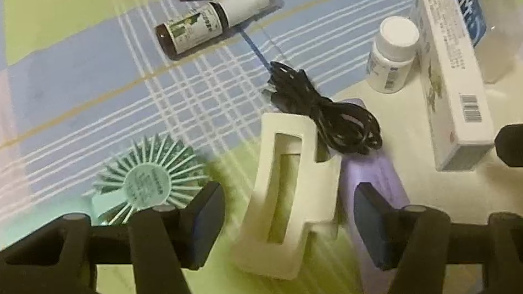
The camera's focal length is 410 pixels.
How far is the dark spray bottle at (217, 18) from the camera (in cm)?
28.9
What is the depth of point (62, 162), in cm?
22.6
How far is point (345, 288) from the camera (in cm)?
19.5
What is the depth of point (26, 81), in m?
0.26
